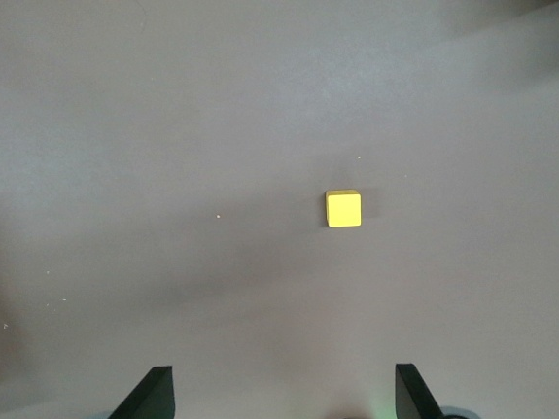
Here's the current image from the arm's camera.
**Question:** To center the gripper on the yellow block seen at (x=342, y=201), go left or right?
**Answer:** Right for the yellow block seen at (x=342, y=201).

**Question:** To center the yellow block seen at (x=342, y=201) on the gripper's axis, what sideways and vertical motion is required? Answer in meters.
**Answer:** Move the gripper 0.064 meters right and 0.062 meters up.

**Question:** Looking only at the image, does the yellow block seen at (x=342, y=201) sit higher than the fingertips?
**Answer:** Yes.

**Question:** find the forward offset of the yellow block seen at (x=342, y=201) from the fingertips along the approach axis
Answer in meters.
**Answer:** 0.413 meters in the pointing direction.

